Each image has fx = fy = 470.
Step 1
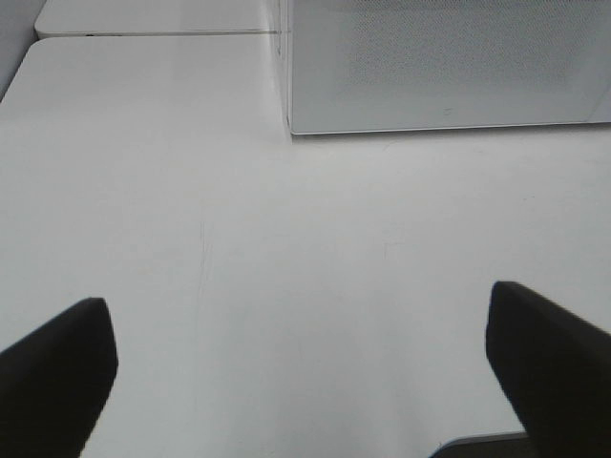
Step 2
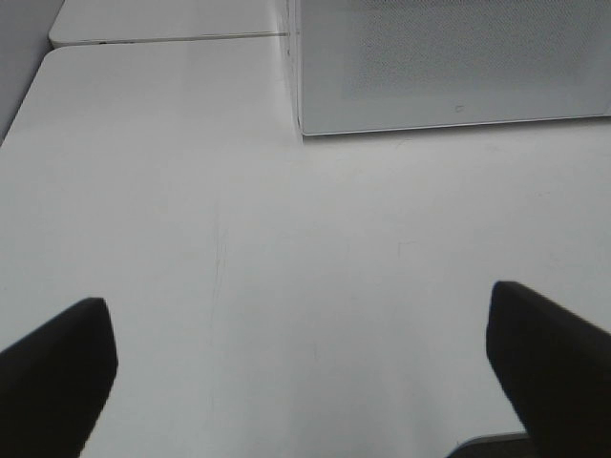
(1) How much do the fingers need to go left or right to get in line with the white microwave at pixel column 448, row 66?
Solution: Right: 14.9 cm.
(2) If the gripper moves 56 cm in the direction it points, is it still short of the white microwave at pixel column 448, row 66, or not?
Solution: No.
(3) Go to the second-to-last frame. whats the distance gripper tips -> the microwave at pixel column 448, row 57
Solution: 43.0 cm.
